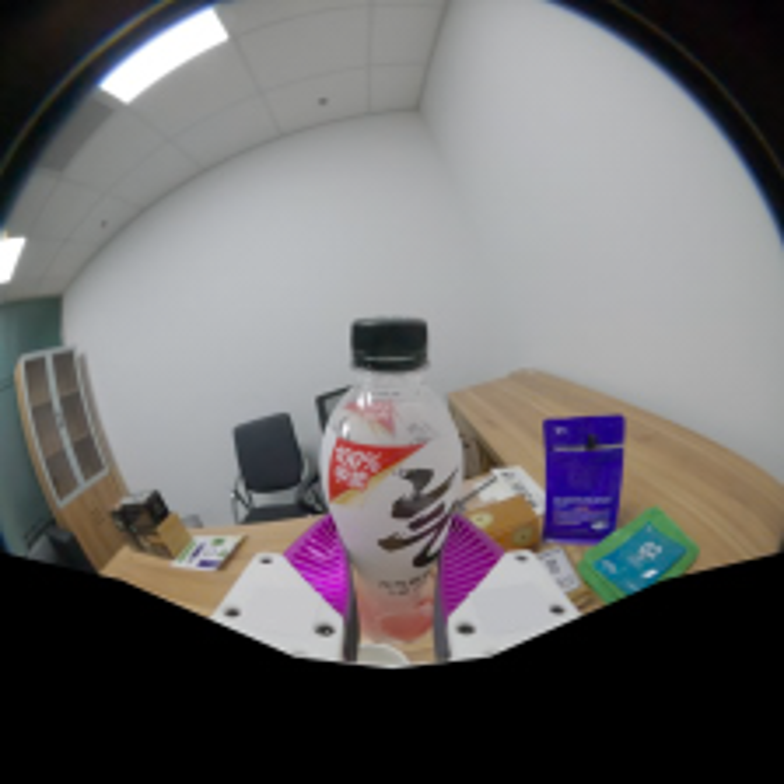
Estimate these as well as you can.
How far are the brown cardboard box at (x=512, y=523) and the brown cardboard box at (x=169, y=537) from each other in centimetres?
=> ~74.2 cm
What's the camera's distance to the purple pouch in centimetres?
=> ~34.9 cm
